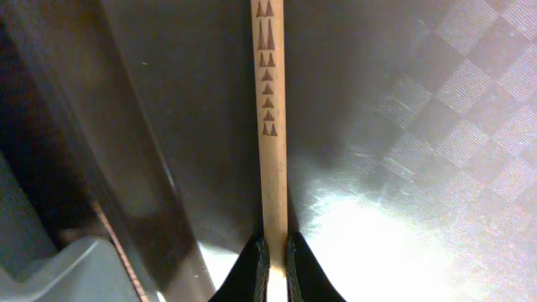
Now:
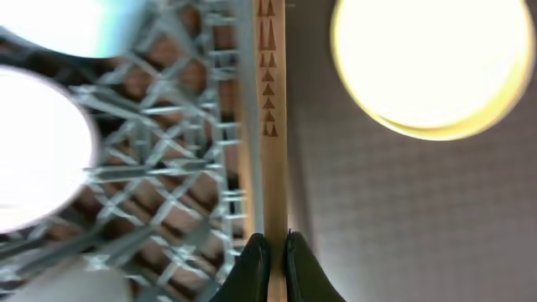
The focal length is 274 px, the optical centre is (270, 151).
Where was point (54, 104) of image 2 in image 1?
out of view
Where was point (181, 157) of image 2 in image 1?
out of view
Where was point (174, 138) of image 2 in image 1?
out of view
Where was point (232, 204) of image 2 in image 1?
out of view
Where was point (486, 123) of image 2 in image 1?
out of view
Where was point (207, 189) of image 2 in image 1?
out of view
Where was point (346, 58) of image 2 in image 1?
out of view
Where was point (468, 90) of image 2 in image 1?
out of view
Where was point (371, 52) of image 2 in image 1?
out of view
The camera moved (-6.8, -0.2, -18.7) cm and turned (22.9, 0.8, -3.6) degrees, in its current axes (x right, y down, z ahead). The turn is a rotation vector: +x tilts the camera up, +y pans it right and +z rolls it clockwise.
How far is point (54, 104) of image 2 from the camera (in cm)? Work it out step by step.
In image 1: out of view, so can't triangulate
Estimated depth ≈ 18.0 cm
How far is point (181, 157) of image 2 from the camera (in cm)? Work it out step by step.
In image 1: out of view, so can't triangulate
Estimated depth ≈ 24.7 cm
